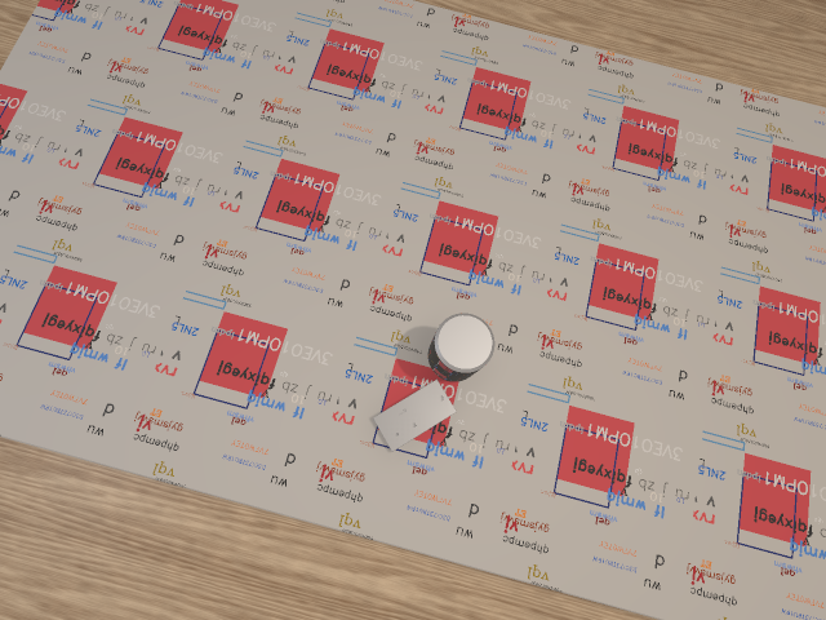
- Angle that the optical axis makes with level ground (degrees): 75
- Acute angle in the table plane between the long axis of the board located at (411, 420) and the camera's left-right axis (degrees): 31
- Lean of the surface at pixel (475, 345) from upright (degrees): 90
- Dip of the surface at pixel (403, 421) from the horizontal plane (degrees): 1
